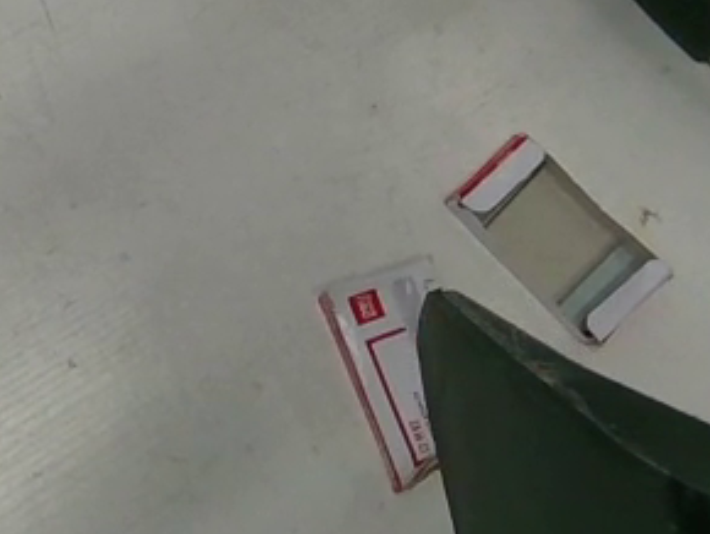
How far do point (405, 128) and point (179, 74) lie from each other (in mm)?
84

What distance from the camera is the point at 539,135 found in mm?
365

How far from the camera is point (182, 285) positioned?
0.321m

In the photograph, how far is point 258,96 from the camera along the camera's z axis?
1.128 ft

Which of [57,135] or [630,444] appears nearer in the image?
[630,444]

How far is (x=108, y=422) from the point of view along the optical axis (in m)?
0.305

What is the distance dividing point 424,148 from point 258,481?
131 mm

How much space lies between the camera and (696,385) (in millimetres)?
354

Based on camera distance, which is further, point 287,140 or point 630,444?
point 287,140

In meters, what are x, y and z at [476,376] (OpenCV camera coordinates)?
(0.015, 0.013, 0.126)

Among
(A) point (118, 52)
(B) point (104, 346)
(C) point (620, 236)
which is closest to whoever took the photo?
(B) point (104, 346)

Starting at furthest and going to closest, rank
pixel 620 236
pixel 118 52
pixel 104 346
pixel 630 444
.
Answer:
pixel 620 236, pixel 118 52, pixel 104 346, pixel 630 444

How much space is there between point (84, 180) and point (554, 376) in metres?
0.243

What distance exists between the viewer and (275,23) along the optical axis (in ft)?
1.156

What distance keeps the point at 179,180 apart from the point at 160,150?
1.3 cm

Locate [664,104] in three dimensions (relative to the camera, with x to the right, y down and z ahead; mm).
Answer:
(114, -62, 380)

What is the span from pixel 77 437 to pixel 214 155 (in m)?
0.107

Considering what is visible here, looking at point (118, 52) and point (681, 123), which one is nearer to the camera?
point (118, 52)

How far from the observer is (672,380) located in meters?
0.353

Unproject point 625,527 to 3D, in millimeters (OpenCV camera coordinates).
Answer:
(22, 21, 86)

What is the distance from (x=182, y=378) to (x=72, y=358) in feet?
0.120

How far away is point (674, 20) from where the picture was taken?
0.379m

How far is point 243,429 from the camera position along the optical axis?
31.4 cm
